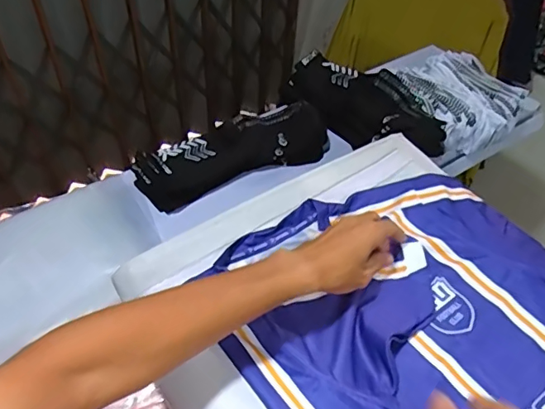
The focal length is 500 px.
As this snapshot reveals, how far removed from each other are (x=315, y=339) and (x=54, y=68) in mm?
1430

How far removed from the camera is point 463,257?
618 millimetres

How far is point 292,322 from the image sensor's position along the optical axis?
547 millimetres

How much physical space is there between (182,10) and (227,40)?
9.10 inches

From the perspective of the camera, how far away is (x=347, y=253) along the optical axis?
0.528 m

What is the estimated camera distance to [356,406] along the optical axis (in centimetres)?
50.0

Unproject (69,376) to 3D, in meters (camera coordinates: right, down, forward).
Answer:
(-0.146, 0.123, 0.352)

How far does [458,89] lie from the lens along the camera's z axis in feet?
2.938

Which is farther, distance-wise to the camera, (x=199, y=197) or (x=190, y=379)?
(x=199, y=197)

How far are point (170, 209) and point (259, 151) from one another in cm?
17.4

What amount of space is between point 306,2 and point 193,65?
18.72 inches

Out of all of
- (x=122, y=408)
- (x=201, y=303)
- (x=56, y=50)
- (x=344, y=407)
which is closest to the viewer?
(x=201, y=303)

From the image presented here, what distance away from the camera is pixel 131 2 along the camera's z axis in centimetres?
162.4

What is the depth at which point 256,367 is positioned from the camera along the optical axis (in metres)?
0.513

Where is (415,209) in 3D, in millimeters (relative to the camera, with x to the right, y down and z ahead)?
(182, 7, 653)

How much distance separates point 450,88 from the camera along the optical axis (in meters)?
0.892

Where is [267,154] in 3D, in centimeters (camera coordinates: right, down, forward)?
(-0.9, -8.3, 84.0)

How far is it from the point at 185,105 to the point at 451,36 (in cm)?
107.8

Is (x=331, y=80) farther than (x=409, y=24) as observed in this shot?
No

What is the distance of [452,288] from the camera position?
0.594 m

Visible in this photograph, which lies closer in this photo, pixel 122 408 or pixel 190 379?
pixel 190 379

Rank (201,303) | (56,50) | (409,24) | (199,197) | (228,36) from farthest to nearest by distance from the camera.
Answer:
(228,36) → (56,50) → (409,24) → (199,197) → (201,303)

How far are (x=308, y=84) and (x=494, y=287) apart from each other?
497 millimetres
